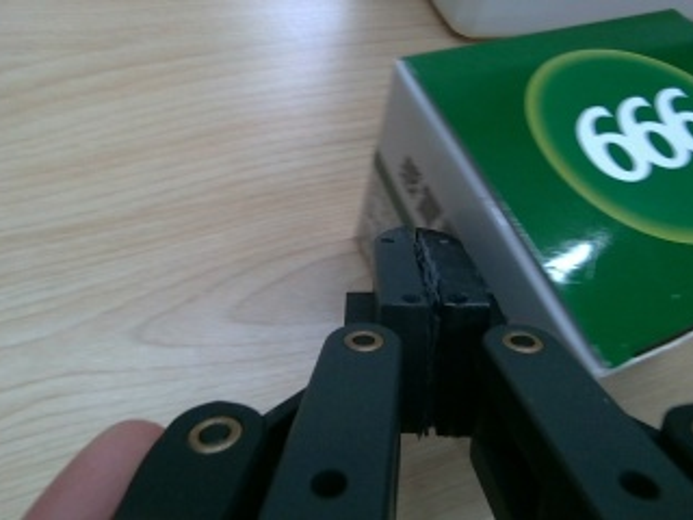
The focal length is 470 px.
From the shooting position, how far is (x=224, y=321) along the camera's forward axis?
14.7 centimetres

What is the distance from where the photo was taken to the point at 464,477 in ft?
0.430

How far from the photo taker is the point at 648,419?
0.144 metres

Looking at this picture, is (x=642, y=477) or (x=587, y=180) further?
(x=587, y=180)

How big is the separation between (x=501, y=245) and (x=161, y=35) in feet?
0.628

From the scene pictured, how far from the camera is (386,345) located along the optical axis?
2.76 inches

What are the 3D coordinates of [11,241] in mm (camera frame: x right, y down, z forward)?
(-106, -6, 153)

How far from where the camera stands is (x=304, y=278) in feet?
0.516

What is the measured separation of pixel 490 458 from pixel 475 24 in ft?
0.674

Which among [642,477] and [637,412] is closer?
[642,477]

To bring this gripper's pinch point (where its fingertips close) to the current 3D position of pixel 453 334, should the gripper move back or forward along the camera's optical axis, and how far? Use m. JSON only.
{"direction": "back", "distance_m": 0.036}

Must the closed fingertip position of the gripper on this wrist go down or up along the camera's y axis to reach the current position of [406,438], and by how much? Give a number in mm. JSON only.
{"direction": "down", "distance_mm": 44}

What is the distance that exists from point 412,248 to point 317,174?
92 millimetres

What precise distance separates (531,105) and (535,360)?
60mm

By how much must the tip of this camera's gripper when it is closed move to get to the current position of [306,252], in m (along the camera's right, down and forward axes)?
(-0.028, -0.010, 0.049)

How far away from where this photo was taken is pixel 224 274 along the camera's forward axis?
0.155 meters

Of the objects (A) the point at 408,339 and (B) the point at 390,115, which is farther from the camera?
(B) the point at 390,115

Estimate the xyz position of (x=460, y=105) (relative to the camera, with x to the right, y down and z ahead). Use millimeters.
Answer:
(24, -33, 98)

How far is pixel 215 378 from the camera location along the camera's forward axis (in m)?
0.138

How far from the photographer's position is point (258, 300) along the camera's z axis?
0.497 ft

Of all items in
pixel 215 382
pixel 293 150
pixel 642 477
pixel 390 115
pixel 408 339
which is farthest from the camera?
pixel 293 150

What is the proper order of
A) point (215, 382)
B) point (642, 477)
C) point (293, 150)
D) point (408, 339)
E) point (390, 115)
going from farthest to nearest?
1. point (293, 150)
2. point (215, 382)
3. point (390, 115)
4. point (408, 339)
5. point (642, 477)

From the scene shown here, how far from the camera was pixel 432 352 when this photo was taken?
80 millimetres

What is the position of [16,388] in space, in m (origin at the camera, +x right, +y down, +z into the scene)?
(-0.090, 0.035, 0.132)

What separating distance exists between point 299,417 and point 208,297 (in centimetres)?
10.0

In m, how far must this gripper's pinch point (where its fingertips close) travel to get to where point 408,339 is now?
0.036

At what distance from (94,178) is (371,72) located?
0.122 meters
